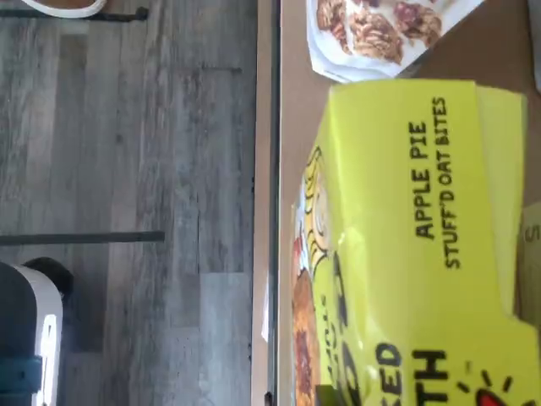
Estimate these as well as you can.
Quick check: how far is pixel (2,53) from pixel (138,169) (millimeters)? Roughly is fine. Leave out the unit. 369
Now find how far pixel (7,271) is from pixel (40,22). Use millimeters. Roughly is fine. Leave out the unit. 647
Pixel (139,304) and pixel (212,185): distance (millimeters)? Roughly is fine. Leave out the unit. 265
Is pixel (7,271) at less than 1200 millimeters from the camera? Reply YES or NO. YES
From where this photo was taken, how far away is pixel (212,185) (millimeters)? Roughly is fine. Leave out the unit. 1008
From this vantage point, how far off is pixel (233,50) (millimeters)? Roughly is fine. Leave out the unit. 1069
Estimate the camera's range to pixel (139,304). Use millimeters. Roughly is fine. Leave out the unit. 952
